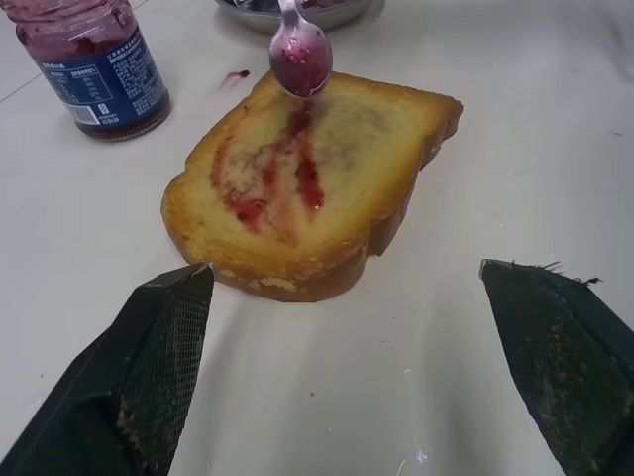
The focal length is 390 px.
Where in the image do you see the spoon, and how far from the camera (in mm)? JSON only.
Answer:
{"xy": [299, 55], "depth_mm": 167}

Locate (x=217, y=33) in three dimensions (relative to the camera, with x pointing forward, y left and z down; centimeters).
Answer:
(31.0, 7.7, -16.6)

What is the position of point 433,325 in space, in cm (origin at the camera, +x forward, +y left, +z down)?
(14.6, -4.4, 3.1)

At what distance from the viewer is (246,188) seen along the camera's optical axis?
172mm

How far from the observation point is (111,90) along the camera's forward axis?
0.691ft

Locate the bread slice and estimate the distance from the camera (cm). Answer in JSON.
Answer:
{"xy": [307, 184], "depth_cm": 17.0}

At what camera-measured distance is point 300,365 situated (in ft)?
0.466

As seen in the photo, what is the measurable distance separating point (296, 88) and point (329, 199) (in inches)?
2.19

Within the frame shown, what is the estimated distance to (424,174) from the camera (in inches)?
7.64

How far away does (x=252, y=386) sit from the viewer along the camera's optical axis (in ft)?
0.457

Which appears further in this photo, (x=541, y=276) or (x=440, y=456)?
(x=440, y=456)

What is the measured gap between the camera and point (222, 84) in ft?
0.861

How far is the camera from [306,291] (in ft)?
0.487

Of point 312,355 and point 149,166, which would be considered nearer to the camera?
point 312,355

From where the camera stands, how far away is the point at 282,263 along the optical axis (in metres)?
0.147

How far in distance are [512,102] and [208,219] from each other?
0.181 m

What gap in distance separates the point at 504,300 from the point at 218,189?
126 millimetres

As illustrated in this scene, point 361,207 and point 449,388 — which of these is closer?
point 449,388

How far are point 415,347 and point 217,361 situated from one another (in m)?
0.073
